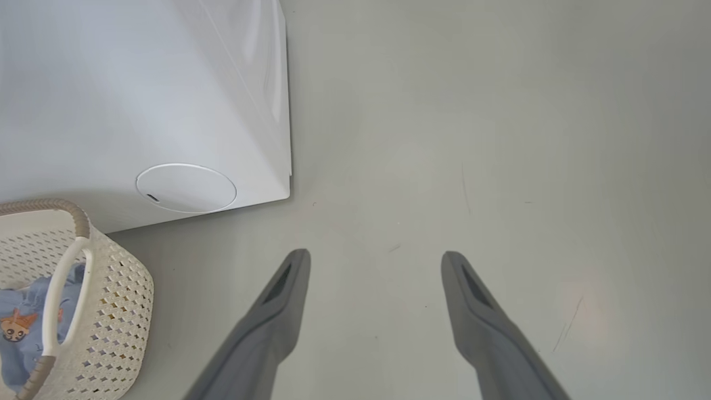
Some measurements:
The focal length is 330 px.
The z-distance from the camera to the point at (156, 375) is 37 centimeters.
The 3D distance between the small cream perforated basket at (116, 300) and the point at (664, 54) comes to 79 centimeters.
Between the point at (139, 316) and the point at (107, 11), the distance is 31 centimeters.
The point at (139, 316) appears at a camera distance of 37 centimeters.
